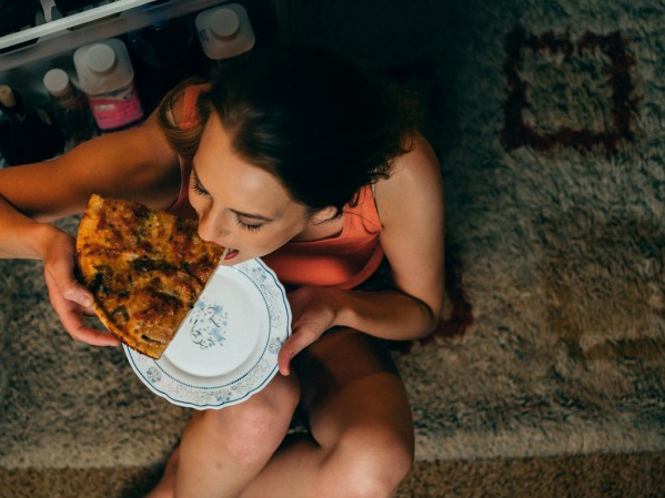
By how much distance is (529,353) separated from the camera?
175cm

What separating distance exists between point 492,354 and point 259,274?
64cm

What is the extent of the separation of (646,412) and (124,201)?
1077 millimetres

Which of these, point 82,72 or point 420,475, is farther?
point 420,475

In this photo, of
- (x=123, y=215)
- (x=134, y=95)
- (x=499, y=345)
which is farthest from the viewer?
(x=499, y=345)

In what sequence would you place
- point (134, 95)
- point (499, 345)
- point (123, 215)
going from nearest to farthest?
point (123, 215) < point (134, 95) < point (499, 345)

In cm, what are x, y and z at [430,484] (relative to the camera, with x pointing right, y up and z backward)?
(18, -44, -169)

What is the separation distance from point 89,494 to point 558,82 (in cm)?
124

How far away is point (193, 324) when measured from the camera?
1.31 metres

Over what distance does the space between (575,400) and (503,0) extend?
837 mm

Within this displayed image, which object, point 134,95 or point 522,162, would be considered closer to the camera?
point 134,95

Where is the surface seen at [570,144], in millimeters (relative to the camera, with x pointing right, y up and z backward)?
(477, 208, -1864)

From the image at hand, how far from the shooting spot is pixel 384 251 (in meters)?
1.45

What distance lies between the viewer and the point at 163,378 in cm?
128

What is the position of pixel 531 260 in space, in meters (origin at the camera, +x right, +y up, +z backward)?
(0.39, -0.02, -1.80)

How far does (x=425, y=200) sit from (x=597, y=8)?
0.84 meters

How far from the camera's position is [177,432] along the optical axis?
1677 mm

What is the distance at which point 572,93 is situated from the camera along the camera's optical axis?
1890 mm

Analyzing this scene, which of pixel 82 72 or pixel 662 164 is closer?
pixel 82 72

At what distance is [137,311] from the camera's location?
1.18 meters

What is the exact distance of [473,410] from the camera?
1.72 meters

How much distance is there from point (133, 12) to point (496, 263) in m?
0.87

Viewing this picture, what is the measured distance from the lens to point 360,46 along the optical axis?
1.89 m
